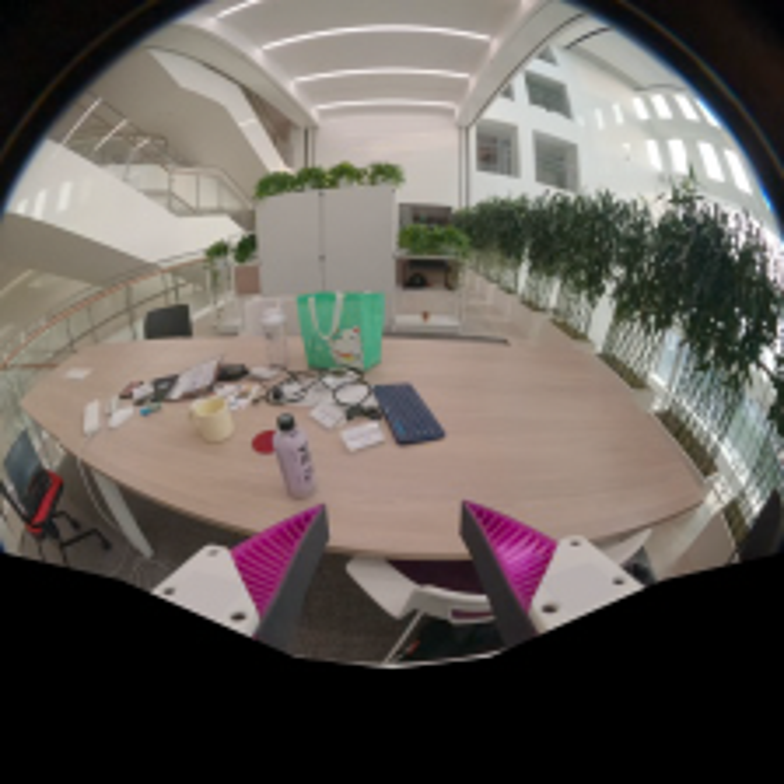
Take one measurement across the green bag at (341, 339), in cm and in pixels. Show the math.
Physical size ≈ 23.6 cm
Edges: (341, 295), (341, 365)
Apparent size = 365 - 295 = 70 px
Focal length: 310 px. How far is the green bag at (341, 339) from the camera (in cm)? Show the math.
Distance from the camera = focal length * physical size / apparent size = 310 * 23.6 / 70 = 104.5 cm
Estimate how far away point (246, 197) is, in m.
5.185
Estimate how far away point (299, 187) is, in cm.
276.8
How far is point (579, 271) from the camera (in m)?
2.514
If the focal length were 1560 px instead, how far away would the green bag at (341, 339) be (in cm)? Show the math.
Distance from the camera = focal length * physical size / apparent size = 1560 * 23.6 / 70 = 525.9 cm
